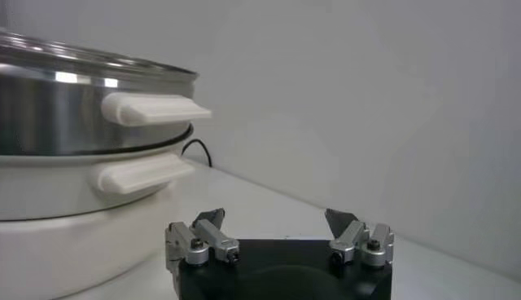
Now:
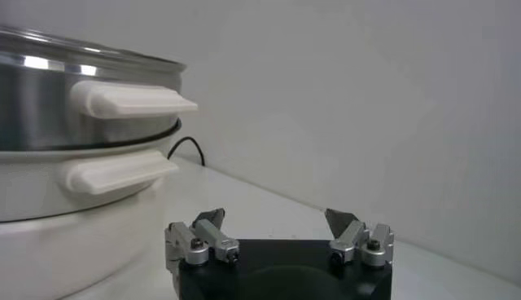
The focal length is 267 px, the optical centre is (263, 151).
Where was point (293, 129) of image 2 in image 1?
[297, 131]
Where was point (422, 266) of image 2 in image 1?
[421, 262]
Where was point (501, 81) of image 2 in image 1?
[495, 85]
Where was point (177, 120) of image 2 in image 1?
[190, 125]
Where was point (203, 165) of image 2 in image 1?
[210, 165]
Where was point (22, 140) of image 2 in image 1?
[58, 146]
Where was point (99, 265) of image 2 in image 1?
[122, 259]
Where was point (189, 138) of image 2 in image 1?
[196, 141]
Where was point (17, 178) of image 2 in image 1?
[56, 180]
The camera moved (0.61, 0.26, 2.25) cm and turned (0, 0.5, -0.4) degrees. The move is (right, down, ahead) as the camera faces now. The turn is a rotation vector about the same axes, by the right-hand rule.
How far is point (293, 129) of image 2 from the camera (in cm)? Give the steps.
Match in image 1: (297, 131)
Lens distortion: small
With the camera's turn undone = (297, 131) rotated by (0, -0.5, 0.4) degrees = (295, 131)
Disparity in x = 295 - 293 = 2 px, too small to triangulate
Depth by eye: about 52.0 cm
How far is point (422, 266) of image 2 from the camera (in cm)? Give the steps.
Match in image 1: (421, 262)
Lens distortion: small
With the camera's turn undone = (421, 262) rotated by (0, -0.5, 0.4) degrees = (417, 263)
Disparity in x = 417 - 422 = -5 px, too small to triangulate
Depth by eye: about 40.4 cm
